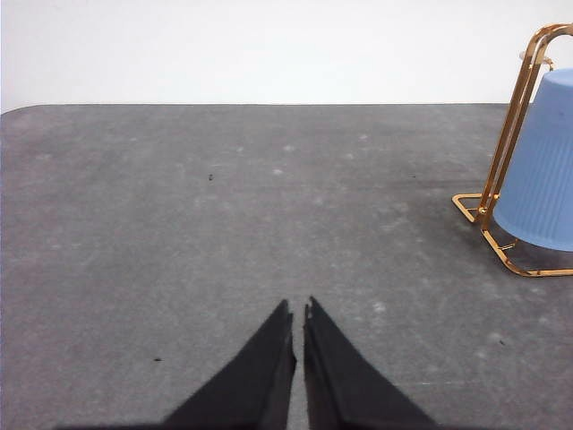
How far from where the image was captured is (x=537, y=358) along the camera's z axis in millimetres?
260

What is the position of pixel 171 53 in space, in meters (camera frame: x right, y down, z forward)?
(-0.208, -0.265, 0.672)

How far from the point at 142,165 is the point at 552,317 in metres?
0.445

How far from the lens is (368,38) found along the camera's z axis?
26.67 inches

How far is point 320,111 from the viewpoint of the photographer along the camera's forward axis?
0.696m

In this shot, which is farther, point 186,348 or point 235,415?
point 186,348

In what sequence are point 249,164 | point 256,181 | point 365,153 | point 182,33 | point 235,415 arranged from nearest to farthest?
1. point 235,415
2. point 256,181
3. point 249,164
4. point 365,153
5. point 182,33

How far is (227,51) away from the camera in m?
0.675

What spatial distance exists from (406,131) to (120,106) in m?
0.478

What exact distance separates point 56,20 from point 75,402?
632 millimetres

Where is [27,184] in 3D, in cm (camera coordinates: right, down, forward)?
(-29.9, -3.3, 45.1)

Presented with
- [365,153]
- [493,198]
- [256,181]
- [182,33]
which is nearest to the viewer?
[493,198]

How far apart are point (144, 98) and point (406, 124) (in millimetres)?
444

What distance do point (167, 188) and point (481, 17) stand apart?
57.5 centimetres

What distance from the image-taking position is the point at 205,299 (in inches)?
11.81

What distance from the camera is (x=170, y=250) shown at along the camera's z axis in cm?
35.2

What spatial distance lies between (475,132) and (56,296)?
57.6 cm

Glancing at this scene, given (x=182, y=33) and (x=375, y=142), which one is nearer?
(x=375, y=142)

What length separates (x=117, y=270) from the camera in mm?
326

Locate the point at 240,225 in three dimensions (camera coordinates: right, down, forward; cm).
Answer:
(-5.5, 1.0, 38.6)

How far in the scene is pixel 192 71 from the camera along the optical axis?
2.259 ft

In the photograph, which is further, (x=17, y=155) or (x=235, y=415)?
(x=17, y=155)

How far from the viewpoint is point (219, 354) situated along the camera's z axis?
25.8cm
